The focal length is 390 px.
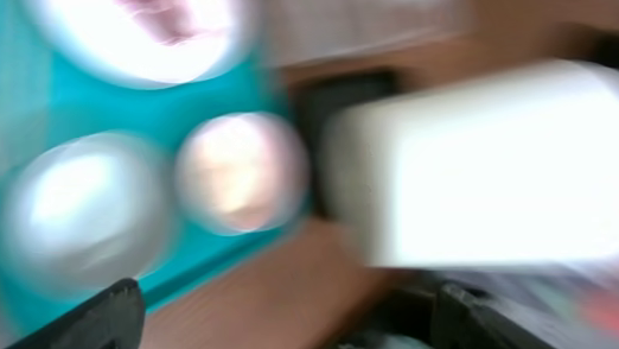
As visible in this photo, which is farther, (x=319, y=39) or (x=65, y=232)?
(x=319, y=39)

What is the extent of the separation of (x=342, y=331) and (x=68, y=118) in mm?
432

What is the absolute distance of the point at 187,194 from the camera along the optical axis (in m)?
0.39

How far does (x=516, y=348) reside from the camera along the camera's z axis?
6.6 centimetres

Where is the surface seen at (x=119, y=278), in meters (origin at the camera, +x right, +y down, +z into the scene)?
(-0.152, 0.083, 0.301)

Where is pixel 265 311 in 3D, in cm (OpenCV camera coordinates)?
(-5.3, 16.2, 45.9)

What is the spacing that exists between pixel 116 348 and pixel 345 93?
53.4 centimetres

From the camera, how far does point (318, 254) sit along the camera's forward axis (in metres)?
0.53

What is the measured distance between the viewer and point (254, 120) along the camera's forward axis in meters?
0.41

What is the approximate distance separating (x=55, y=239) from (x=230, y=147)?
0.18 metres

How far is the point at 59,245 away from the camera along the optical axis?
300 millimetres

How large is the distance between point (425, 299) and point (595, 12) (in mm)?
692

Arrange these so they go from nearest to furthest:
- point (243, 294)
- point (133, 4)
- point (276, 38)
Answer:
point (133, 4) → point (243, 294) → point (276, 38)

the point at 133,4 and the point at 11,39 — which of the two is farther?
the point at 133,4

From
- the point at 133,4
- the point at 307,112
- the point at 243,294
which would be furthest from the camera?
the point at 307,112

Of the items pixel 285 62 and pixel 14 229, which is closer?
pixel 14 229

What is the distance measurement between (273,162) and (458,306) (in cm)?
35.7

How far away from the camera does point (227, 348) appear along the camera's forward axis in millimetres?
419

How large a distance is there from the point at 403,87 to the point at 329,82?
19.2cm

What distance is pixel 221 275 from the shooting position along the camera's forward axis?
16.47 inches

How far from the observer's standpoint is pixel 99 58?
12.86 inches

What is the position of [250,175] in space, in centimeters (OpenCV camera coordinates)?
(-6.6, 0.0, 42.8)

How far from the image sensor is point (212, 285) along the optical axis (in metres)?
0.41
